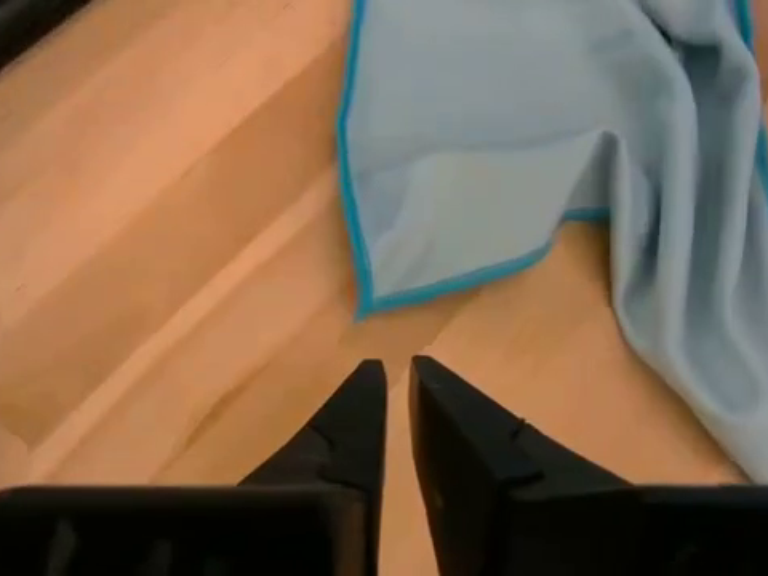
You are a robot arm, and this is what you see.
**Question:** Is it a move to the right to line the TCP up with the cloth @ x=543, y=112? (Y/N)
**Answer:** Y

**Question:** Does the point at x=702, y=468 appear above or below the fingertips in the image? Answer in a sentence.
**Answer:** In the image, the point at x=702, y=468 is below the fingertips.

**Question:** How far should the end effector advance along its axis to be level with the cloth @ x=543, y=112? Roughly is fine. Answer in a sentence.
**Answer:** Moving straight along its axis, the tool tip reaches the level of the cloth @ x=543, y=112 after 20 centimeters.

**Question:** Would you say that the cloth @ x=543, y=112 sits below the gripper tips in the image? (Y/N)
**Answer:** N.

